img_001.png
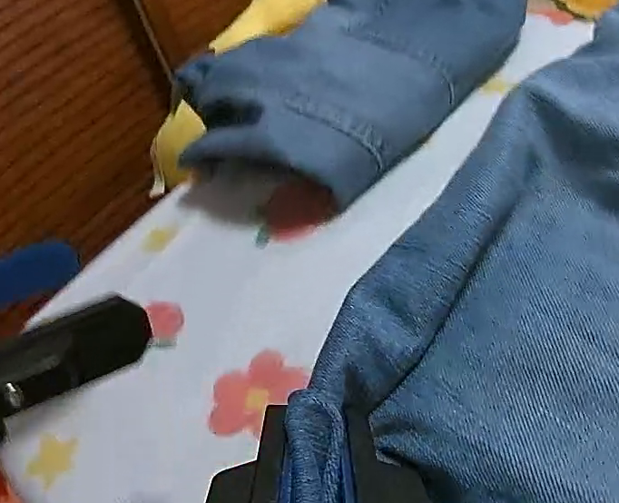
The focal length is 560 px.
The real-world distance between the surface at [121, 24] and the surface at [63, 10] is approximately 3.6 inches.
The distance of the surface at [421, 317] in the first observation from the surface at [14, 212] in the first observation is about 26.4 inches.
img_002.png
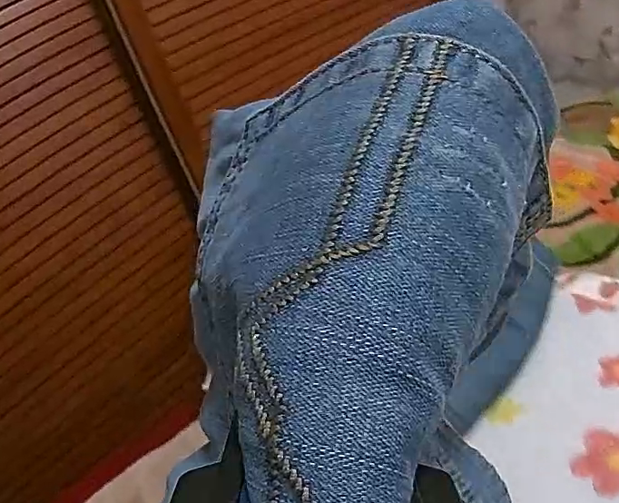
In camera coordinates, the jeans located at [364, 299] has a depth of 3.9 inches.
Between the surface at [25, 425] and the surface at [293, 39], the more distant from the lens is the surface at [293, 39].
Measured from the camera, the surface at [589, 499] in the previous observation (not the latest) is 4.8 inches away.
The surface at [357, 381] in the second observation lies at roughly 3.7 inches from the camera.
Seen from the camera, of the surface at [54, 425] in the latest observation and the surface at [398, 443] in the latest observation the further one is the surface at [54, 425] in the latest observation.
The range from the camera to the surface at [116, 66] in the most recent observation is 27.9 inches.
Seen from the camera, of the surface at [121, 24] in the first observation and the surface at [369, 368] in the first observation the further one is the surface at [121, 24] in the first observation.
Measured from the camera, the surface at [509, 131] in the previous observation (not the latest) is 7.6 inches away.
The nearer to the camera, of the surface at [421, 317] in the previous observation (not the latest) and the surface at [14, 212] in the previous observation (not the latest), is the surface at [421, 317] in the previous observation (not the latest).
